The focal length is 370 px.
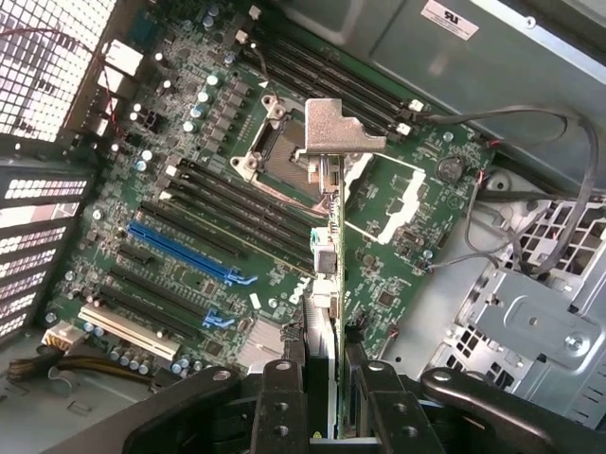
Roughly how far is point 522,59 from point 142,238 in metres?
0.29

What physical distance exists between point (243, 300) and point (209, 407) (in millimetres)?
232

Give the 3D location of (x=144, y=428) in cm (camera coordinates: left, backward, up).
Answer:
(3.3, -7.8, -4.2)

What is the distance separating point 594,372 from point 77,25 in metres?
0.41

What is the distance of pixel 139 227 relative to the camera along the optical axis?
0.999ft

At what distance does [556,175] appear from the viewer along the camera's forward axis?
321mm

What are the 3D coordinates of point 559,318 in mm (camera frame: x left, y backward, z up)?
(-175, -251, -59)

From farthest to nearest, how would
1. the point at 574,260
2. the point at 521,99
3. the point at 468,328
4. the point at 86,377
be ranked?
the point at 468,328
the point at 86,377
the point at 574,260
the point at 521,99

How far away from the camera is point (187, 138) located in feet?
0.99

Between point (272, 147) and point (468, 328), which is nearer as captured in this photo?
point (272, 147)

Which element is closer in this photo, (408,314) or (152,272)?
(152,272)

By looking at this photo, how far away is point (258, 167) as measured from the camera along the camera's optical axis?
30.3cm

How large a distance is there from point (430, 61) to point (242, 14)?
15.1 cm

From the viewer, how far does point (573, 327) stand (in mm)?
253

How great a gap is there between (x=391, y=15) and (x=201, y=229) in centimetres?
20.7

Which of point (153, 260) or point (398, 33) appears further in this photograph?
point (153, 260)

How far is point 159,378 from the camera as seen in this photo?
317mm

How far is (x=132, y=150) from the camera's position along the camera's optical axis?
0.995 feet

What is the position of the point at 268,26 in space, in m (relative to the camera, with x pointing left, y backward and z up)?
(0.027, -0.294, 0.164)

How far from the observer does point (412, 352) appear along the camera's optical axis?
352mm

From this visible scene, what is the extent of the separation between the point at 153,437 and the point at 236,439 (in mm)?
25

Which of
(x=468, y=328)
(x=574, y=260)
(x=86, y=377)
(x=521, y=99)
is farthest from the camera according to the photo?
(x=468, y=328)

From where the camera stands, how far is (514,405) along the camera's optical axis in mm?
88
